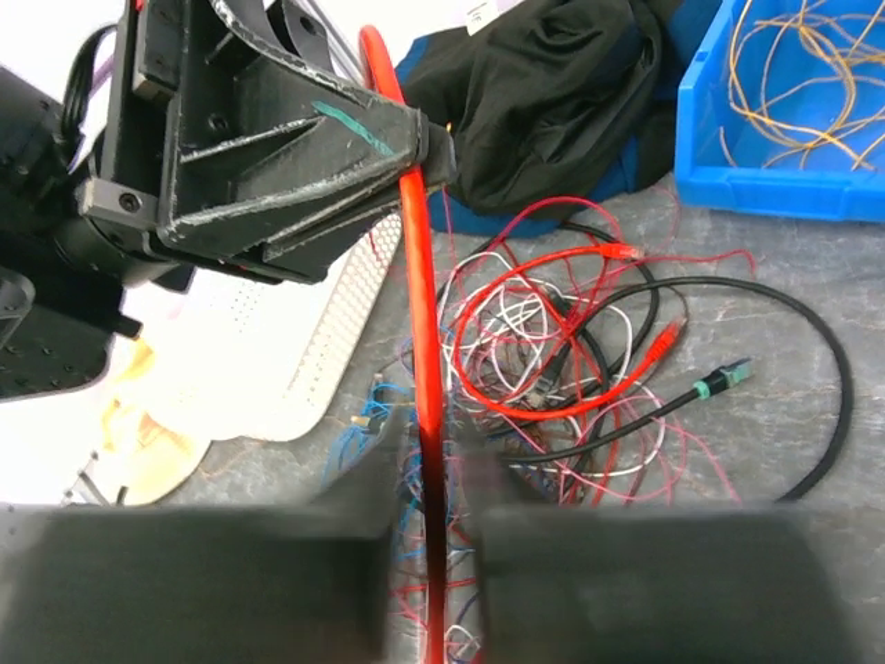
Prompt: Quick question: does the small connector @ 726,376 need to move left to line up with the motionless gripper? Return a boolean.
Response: true

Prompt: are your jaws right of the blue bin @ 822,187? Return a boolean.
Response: false

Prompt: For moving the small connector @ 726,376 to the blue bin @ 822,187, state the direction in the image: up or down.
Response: up

